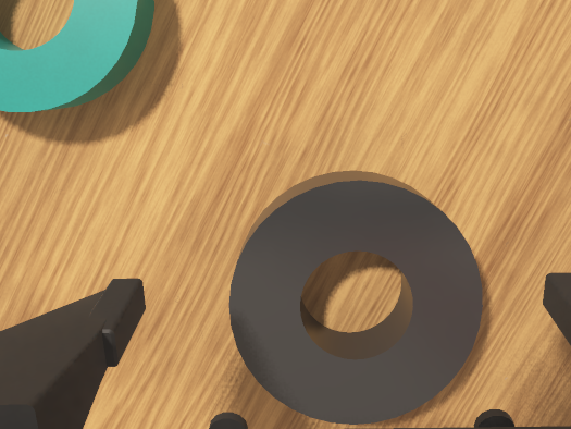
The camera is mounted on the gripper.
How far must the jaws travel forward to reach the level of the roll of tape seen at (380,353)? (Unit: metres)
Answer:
about 0.034 m
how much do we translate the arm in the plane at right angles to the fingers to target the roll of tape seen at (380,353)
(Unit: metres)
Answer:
right: 0.013 m / down: 0.040 m
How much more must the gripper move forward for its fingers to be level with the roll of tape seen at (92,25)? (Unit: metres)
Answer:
about 0.048 m
